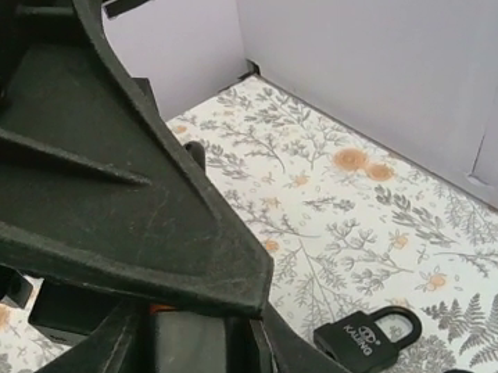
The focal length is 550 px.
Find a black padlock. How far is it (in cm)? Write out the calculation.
Location: (355, 341)
Endpoints: (359, 312), (382, 369)
Span in pixels = √((382 − 359)² + (369 − 312)²) = 61 px
Actual span ≈ 5.2 cm
Depth = focal length × actual span / span in pixels = 550 × 5.2 / 61 = 46.9 cm
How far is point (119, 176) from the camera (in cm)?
11.8
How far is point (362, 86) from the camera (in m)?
0.66
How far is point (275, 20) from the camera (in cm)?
73.8
